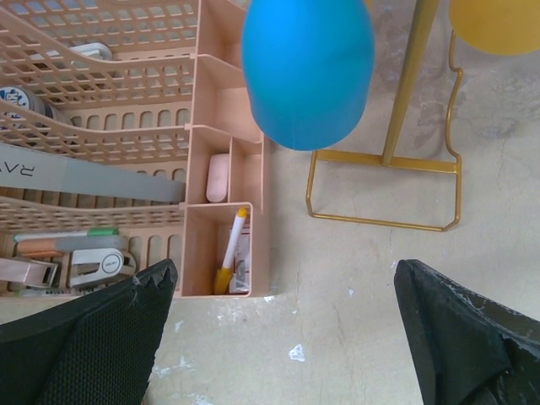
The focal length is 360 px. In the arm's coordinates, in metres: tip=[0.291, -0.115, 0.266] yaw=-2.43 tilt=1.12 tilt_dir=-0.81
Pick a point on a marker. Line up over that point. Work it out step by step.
Marker: pixel (96, 231)
Where the gripper would land: (325, 295)
Offset right in the image ≈ -0.254 m
Offset up in the image ≈ 0.067 m
Image right, in the arm's axes = (cos(yaw), sin(yaw)) = (cos(-2.43), sin(-2.43)) = (-0.757, -0.653)
Image up, in the arm's axes = (-sin(yaw), cos(yaw)) = (0.653, -0.757)
Move = offset right × image right + offset up × image up = -0.254 × (-0.757, -0.653) + 0.067 × (0.653, -0.757) = (0.236, 0.115) m
Target = tip + move = (0.291, -0.115) + (0.236, 0.115) = (0.527, 0.000) m
Distance to move = √(0.236² + 0.115²) = 0.263 m
Lined up before the move (within 0.02 m)? 0.263 ≥ 0.02, so no
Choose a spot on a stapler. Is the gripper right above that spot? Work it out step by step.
Stapler: pixel (101, 266)
Where the gripper would land: (325, 295)
Offset right in the image ≈ -0.234 m
Offset up in the image ≈ 0.027 m
Image right, in the arm's axes = (cos(yaw), sin(yaw)) = (cos(-2.43), sin(-2.43)) = (-0.757, -0.653)
Image up, in the arm's axes = (-sin(yaw), cos(yaw)) = (0.653, -0.757)
Move = offset right × image right + offset up × image up = -0.234 × (-0.757, -0.653) + 0.027 × (0.653, -0.757) = (0.195, 0.132) m
Target = tip + move = (0.291, -0.115) + (0.195, 0.132) = (0.486, 0.017) m
Distance to move = √(0.195² + 0.132²) = 0.235 m
Lined up (within 0.02 m)? 0.235 ≥ 0.02, so no
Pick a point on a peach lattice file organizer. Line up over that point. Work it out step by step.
Peach lattice file organizer: pixel (153, 105)
Where the gripper would land: (325, 295)
Offset right in the image ≈ -0.215 m
Offset up in the image ≈ 0.233 m
Image right, in the arm's axes = (cos(yaw), sin(yaw)) = (cos(-2.43), sin(-2.43)) = (-0.757, -0.653)
Image up, in the arm's axes = (-sin(yaw), cos(yaw)) = (0.653, -0.757)
Move = offset right × image right + offset up × image up = -0.215 × (-0.757, -0.653) + 0.233 × (0.653, -0.757) = (0.315, -0.036) m
Target = tip + move = (0.291, -0.115) + (0.315, -0.036) = (0.606, -0.151) m
Distance to move = √(0.315² + (-0.036)²) = 0.317 m
Lined up before the move (within 0.02 m)? 0.317 ≥ 0.02, so no
